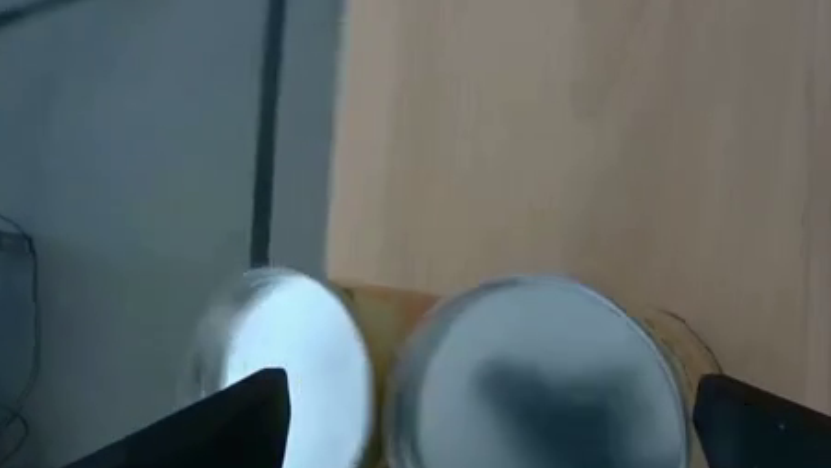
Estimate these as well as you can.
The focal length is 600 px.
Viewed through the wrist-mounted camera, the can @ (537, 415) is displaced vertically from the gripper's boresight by 0.01 meters down.
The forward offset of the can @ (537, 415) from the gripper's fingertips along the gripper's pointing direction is 0.01 meters.
